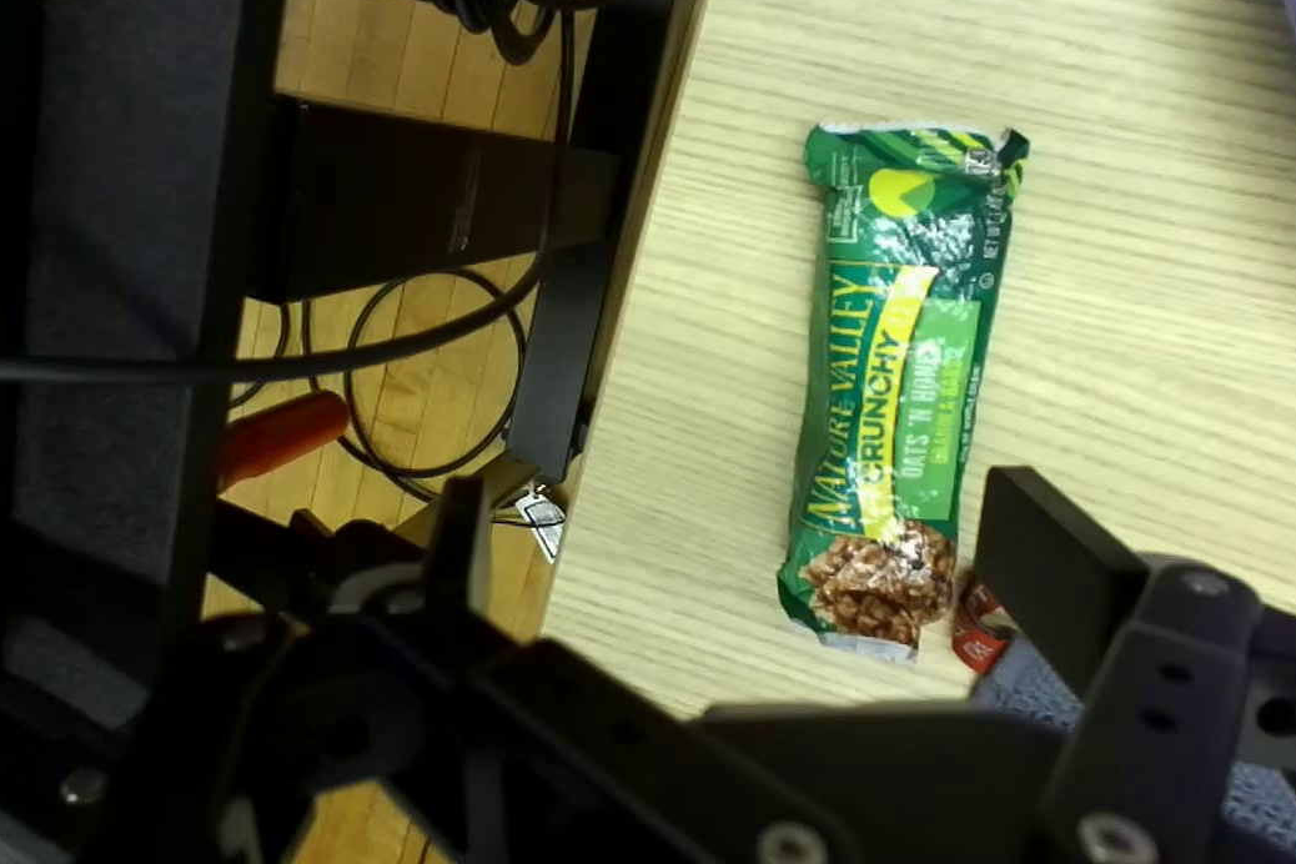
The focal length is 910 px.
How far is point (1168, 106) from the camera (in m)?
0.209
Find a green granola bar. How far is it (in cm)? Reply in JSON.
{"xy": [919, 181], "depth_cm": 20.9}
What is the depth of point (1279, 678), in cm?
10.7
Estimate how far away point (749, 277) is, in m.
0.242
